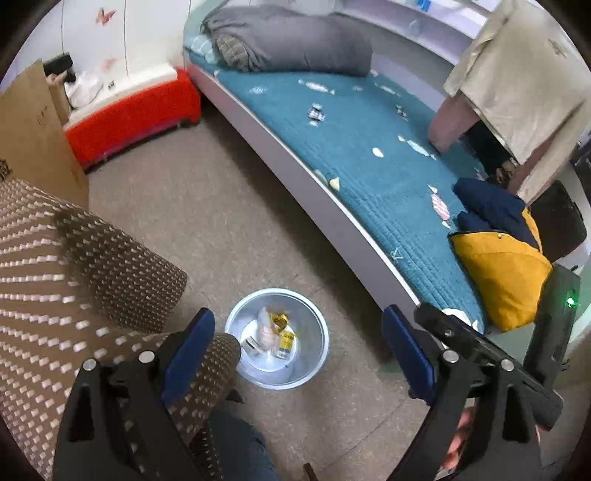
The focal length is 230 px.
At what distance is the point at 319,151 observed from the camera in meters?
0.570

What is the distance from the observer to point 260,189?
100.1 centimetres

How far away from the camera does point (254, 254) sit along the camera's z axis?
858mm

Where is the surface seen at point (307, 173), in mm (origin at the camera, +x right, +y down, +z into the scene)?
(24, -188, 566)

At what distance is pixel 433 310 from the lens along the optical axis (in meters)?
0.140

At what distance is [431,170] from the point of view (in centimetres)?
66.8

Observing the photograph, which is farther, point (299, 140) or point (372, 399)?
point (372, 399)

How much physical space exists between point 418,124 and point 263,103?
741 millimetres

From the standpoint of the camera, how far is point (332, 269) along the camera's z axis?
89.5 centimetres

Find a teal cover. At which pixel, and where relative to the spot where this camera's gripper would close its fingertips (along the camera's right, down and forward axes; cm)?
(369, 147), offset (22.3, -34.1, 50.3)

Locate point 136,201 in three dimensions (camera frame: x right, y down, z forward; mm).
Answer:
(-751, -212, 845)

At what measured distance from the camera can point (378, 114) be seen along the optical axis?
0.793 meters

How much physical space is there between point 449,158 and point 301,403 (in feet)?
3.703

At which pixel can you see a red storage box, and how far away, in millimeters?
(133, 114), 791 millimeters

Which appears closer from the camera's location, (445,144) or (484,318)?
(484,318)

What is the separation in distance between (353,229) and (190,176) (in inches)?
32.83

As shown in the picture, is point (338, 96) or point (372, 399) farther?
point (338, 96)

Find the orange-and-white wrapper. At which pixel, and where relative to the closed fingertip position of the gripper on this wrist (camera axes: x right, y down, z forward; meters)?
(266, 329), offset (-0.100, 0.230, 0.563)

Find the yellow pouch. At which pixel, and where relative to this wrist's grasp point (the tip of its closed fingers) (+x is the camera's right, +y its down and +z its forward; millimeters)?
(285, 342), offset (-40, 277, 567)

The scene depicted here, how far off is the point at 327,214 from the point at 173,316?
0.616 metres

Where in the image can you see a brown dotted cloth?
(92, 289)

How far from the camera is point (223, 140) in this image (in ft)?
3.671

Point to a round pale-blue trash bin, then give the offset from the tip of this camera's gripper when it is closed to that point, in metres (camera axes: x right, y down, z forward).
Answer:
(317,326), offset (0.050, 0.167, 0.421)
